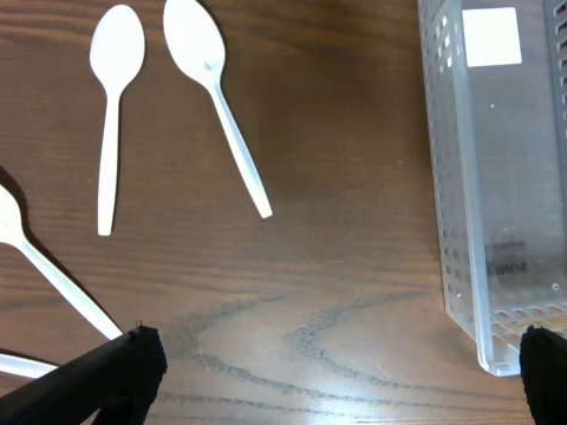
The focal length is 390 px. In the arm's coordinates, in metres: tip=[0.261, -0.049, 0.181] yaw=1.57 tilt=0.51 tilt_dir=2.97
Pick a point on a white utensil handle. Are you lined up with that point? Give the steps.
White utensil handle: pixel (76, 295)
Where the gripper would land: (311, 268)
Gap right in the picture: about -0.170 m
Gap up in the picture: about -0.020 m
Picture right, in the arm's axes = (cos(yaw), sin(yaw)) = (cos(1.57), sin(1.57)) = (0.001, 1.000)
Picture up, in the arm's axes = (-sin(yaw), cos(yaw)) = (-1.000, 0.001)
Move = gap right * picture right + gap up * picture up = -0.170 * (0.001, 1.000) + (-0.020) * (-1.000, 0.001) = (0.020, -0.170) m
Goal = tip + move = (0.261, -0.049) + (0.020, -0.170) = (0.281, -0.219) m
Length of the move = sqrt(0.020^2 + (-0.170)^2) = 0.171 m
Lined up (within 0.02 m)? 0.171 >= 0.02, so no
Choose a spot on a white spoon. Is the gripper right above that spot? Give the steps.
White spoon: pixel (190, 31)
Where the gripper would land: (311, 268)
Gap right in the picture: about -0.091 m
Gap up in the picture: about 0.175 m
Picture right, in the arm's axes = (cos(yaw), sin(yaw)) = (cos(1.57), sin(1.57)) = (0.001, 1.000)
Picture up, in the arm's axes = (-sin(yaw), cos(yaw)) = (-1.000, 0.001)
Move = gap right * picture right + gap up * picture up = -0.091 * (0.001, 1.000) + 0.175 * (-1.000, 0.001) = (-0.175, -0.091) m
Goal = tip + move = (0.261, -0.049) + (-0.175, -0.091) = (0.086, -0.140) m
Length of the move = sqrt((-0.175)^2 + (-0.091)^2) = 0.197 m
Lined up (within 0.02 m)? 0.197 >= 0.02, so no
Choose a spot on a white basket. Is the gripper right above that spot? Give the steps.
White basket: pixel (559, 154)
Where the gripper would land: (311, 268)
Gap right in the picture: about 0.197 m
Gap up in the picture: about 0.092 m
Picture right, in the arm's axes = (cos(yaw), sin(yaw)) = (cos(1.57), sin(1.57)) = (0.001, 1.000)
Picture up, in the arm's axes = (-sin(yaw), cos(yaw)) = (-1.000, 0.001)
Move = gap right * picture right + gap up * picture up = 0.197 * (0.001, 1.000) + 0.092 * (-1.000, 0.001) = (-0.092, 0.197) m
Goal = tip + move = (0.261, -0.049) + (-0.092, 0.197) = (0.169, 0.148) m
Length of the move = sqrt((-0.092)^2 + 0.197^2) = 0.217 m
Lined up (within 0.02 m)? 0.217 >= 0.02, so no
